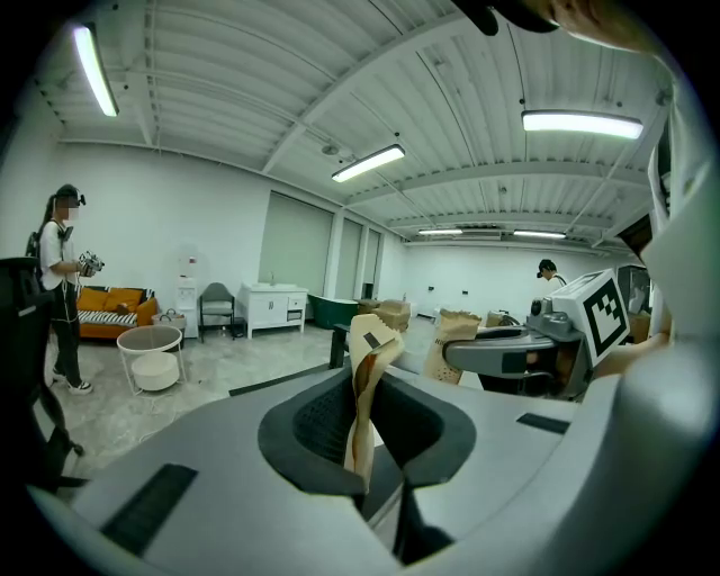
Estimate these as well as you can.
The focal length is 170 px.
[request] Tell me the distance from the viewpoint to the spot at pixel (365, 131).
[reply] Its depth is about 179.4 centimetres.
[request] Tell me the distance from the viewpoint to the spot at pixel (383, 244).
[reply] Its depth is about 545.3 centimetres.
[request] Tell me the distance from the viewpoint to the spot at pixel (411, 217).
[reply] Its depth is about 481.8 centimetres.
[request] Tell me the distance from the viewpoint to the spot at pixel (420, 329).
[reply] Its depth is about 460.8 centimetres.
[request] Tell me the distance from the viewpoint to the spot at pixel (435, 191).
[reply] Its depth is about 316.4 centimetres.
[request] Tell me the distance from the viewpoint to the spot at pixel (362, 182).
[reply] Its depth is about 325.6 centimetres.
